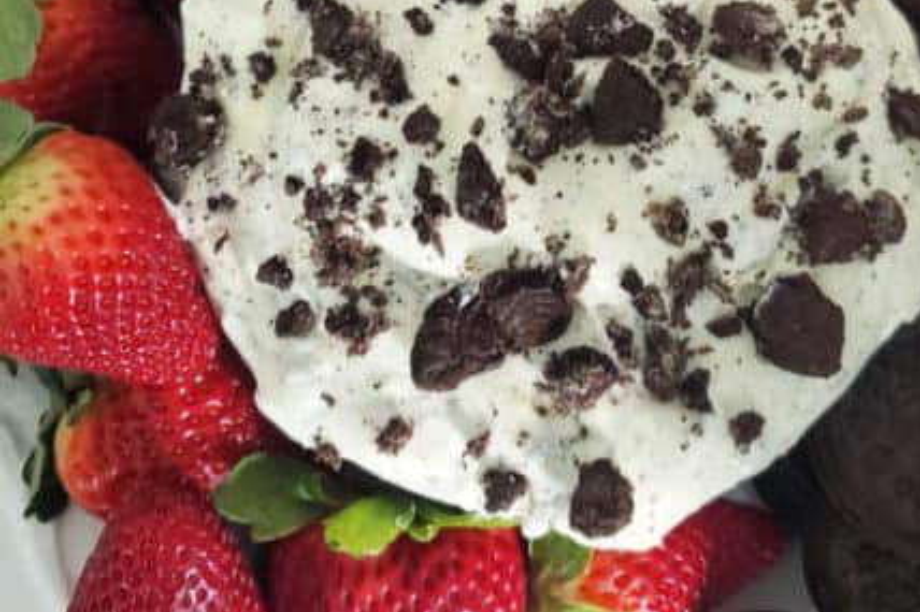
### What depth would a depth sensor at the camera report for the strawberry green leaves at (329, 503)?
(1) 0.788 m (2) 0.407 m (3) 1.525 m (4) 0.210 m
(2)

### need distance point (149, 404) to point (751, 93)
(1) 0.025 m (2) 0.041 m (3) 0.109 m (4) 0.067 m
(3)

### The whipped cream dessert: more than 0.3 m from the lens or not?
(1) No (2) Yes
(2)

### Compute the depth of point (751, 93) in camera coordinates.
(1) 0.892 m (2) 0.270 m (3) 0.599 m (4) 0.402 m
(4)

